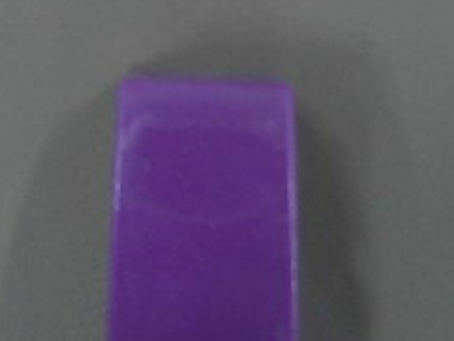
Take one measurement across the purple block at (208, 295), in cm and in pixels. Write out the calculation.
Physical size: about 3.2 cm
Endpoints: (111, 293), (295, 298)
Size in pixels = sqrt((295 - 111)^2 + (298 - 293)^2) = 184 px
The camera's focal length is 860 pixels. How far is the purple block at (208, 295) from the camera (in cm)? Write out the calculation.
Depth = focal length * physical size / size in pixels = 860 * 3.2 / 184 = 15.0 cm
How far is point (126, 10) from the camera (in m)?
0.173
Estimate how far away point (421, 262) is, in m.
0.179
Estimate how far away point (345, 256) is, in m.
0.178
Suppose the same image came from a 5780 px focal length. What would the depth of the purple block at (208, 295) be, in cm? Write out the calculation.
Depth = focal length * physical size / size in pixels = 5780 * 3.2 / 184 = 100.5 cm
